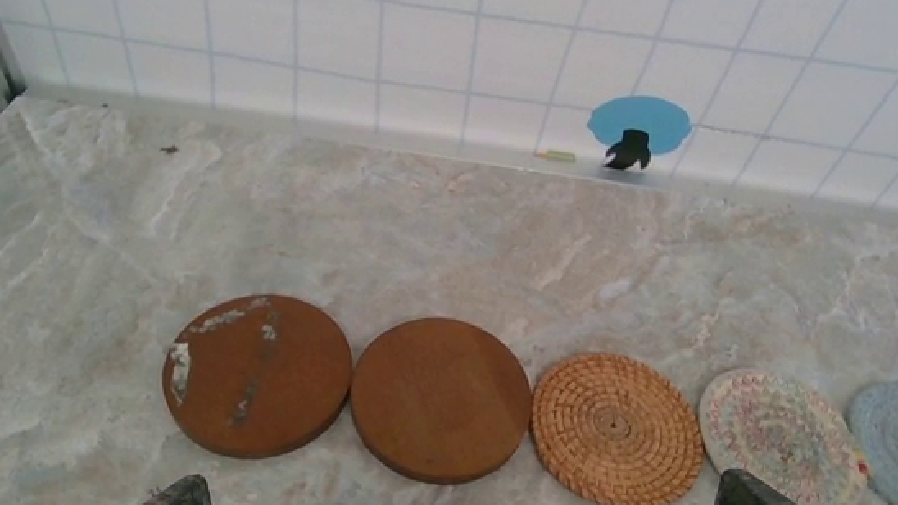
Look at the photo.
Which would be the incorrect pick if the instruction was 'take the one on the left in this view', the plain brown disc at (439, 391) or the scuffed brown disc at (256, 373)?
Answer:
the plain brown disc
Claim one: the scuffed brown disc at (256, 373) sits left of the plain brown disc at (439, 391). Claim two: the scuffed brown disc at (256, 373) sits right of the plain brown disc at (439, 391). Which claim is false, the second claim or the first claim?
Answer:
the second claim
